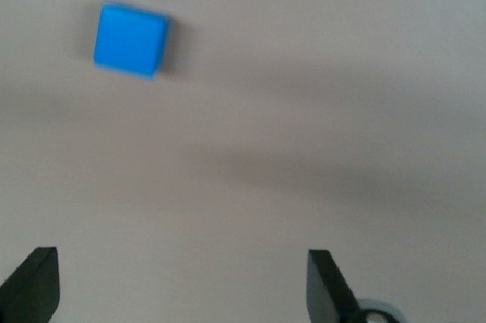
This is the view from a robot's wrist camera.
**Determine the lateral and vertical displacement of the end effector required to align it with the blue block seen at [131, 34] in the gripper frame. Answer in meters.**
0.05 m to the left; 0.10 m up.

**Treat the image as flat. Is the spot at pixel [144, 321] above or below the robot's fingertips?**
Below.

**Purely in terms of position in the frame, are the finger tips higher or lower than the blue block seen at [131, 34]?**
Lower.

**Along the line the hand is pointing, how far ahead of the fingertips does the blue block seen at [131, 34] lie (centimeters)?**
19 cm.

